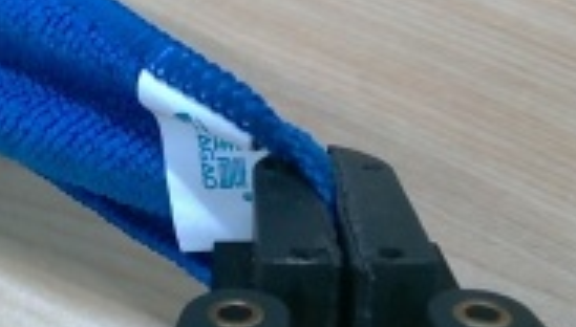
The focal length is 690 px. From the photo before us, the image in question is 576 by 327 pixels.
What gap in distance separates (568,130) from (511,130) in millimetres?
13

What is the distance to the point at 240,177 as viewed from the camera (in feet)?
0.340

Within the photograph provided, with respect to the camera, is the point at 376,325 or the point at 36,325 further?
the point at 36,325

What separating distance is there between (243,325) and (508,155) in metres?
0.113

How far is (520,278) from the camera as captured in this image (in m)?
0.149

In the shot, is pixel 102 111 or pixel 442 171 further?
pixel 442 171

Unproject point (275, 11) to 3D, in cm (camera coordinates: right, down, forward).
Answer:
(-0.4, -4.3, 19.2)

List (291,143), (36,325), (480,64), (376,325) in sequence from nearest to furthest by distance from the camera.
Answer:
(376,325), (291,143), (36,325), (480,64)

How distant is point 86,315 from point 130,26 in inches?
2.75

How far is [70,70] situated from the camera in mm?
111

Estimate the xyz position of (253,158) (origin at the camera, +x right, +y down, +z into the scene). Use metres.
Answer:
(-0.005, -0.001, 0.103)

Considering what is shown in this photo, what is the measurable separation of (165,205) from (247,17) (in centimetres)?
9.3

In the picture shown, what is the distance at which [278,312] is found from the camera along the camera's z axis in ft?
0.229

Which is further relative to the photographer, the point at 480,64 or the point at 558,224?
the point at 480,64

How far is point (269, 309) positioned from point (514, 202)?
0.103 meters

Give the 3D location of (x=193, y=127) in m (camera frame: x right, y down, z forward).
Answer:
(-0.014, -0.005, 0.100)

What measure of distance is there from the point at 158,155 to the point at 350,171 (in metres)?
0.031

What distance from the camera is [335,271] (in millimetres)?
78

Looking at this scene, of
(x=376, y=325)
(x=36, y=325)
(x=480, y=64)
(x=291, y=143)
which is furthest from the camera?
(x=480, y=64)

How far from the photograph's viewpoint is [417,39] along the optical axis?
0.185 m

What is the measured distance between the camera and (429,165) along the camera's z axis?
165 mm

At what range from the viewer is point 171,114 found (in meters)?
0.100

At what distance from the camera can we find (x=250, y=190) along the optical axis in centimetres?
10.5
